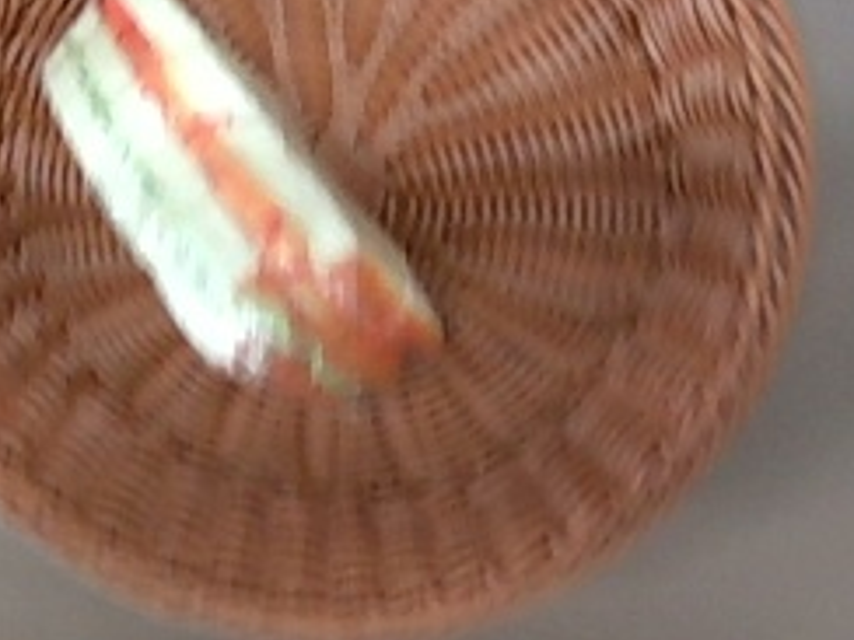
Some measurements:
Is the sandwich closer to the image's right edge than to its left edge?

No.

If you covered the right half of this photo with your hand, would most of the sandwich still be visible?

Yes.

